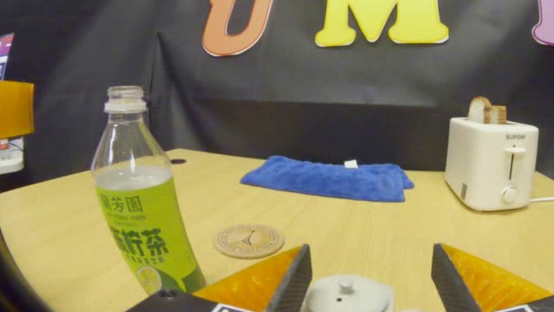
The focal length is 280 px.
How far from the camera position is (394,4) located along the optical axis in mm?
550

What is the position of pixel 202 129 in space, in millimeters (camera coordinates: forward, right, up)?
(962, -274, 100)

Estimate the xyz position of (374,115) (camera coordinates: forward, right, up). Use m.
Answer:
(0.630, 0.237, 0.114)

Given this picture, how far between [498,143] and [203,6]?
1111 millimetres

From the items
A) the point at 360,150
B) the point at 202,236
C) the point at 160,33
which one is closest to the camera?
the point at 202,236

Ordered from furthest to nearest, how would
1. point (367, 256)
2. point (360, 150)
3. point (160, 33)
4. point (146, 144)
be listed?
1. point (160, 33)
2. point (360, 150)
3. point (367, 256)
4. point (146, 144)

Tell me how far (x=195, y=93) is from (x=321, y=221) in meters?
0.756

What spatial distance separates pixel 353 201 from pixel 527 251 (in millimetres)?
308

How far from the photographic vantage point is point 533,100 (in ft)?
1.297

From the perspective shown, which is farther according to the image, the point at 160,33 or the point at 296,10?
the point at 160,33

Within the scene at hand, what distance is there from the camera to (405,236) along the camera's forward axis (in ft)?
1.060

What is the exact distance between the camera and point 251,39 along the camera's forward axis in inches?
31.59

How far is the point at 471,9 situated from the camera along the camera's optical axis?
430 millimetres

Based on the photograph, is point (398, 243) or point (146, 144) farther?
point (398, 243)

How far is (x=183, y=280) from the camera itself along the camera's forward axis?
6.73 inches

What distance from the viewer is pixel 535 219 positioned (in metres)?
0.267

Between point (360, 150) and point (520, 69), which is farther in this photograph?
point (360, 150)

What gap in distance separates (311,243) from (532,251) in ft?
0.924

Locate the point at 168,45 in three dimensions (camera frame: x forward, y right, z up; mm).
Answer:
(1008, -500, 483)

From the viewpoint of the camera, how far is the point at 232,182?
602 millimetres

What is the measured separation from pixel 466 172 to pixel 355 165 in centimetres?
31.6

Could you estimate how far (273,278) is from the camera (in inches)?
4.78

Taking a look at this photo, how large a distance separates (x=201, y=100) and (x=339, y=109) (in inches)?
20.38
